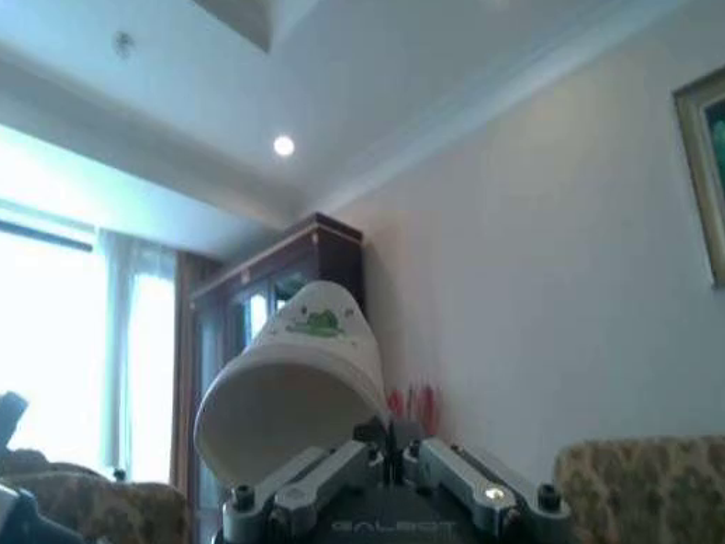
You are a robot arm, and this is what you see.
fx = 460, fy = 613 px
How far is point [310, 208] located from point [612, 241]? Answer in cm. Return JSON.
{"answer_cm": 217.9}
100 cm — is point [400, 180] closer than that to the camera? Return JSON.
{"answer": false}
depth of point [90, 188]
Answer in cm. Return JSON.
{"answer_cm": 280.1}
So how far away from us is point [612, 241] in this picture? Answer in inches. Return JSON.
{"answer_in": 82.4}
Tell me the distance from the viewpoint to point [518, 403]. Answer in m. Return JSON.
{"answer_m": 2.278}
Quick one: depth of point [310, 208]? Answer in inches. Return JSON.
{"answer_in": 141.8}
